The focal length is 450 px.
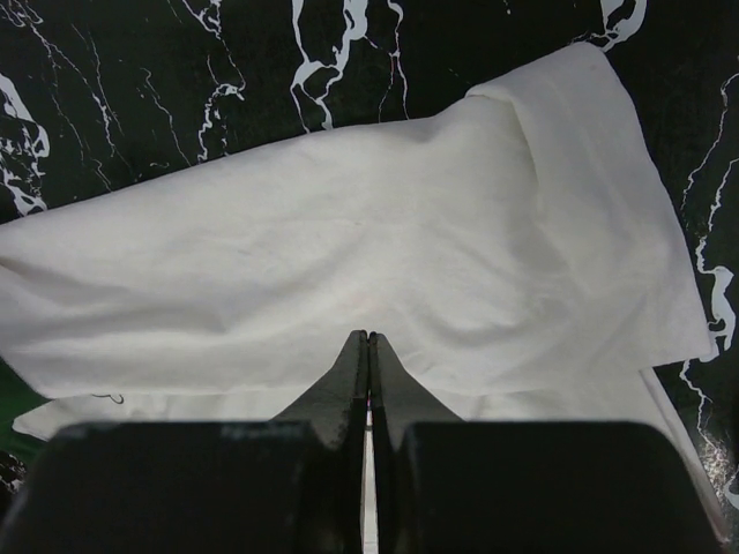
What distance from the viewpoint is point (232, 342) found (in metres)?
0.299

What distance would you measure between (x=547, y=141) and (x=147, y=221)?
0.226m

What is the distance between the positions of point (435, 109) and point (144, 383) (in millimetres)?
277

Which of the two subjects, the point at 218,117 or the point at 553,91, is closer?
the point at 553,91

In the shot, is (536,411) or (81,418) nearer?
(536,411)

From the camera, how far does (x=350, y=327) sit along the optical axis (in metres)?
0.266

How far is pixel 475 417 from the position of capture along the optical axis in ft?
0.881

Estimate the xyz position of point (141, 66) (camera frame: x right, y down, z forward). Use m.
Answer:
(-0.121, -0.113, 0.233)

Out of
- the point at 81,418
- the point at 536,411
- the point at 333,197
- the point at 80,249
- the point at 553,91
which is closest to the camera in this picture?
the point at 553,91

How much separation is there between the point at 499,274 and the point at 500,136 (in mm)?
66

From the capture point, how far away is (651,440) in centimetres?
3.2

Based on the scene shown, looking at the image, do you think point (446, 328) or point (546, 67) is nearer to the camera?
point (546, 67)

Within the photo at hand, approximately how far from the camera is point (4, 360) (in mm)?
340

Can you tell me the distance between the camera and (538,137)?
17.0cm

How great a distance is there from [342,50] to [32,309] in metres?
0.302

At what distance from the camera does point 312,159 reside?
0.223 m

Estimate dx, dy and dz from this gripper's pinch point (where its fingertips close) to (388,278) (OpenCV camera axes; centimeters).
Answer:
(0.9, -2.1, 9.3)

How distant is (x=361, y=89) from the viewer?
0.208 meters

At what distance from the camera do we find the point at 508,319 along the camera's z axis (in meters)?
0.224

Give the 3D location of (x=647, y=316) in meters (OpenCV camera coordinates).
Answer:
(0.129, 0.016, 0.212)

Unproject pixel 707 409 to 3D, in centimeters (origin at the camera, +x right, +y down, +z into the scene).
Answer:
(17.4, 6.7, 23.4)

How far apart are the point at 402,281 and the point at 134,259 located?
0.175 m

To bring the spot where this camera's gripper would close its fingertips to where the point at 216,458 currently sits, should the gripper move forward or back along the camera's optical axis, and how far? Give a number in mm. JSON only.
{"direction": "back", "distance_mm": 118}

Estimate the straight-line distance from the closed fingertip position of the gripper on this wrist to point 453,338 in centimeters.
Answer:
9.8

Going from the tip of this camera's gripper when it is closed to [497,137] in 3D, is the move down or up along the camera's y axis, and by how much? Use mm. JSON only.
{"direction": "up", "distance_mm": 77}

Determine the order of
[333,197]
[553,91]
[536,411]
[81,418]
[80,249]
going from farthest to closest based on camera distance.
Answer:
[81,418] → [80,249] → [536,411] → [333,197] → [553,91]

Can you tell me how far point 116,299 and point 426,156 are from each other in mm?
244
